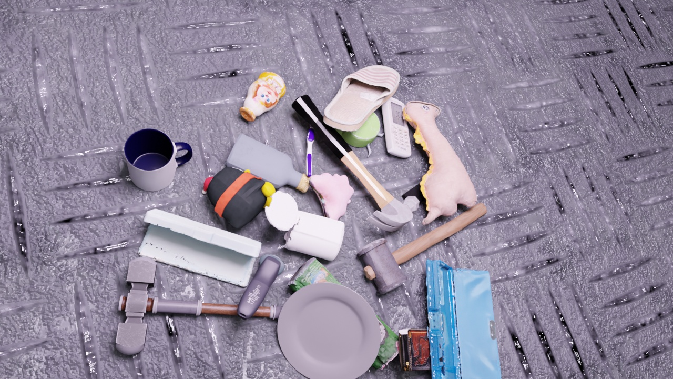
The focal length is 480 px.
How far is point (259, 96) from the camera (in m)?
0.94
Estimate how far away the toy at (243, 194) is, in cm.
86.9
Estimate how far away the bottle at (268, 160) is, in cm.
93.1
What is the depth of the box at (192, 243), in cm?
83.6
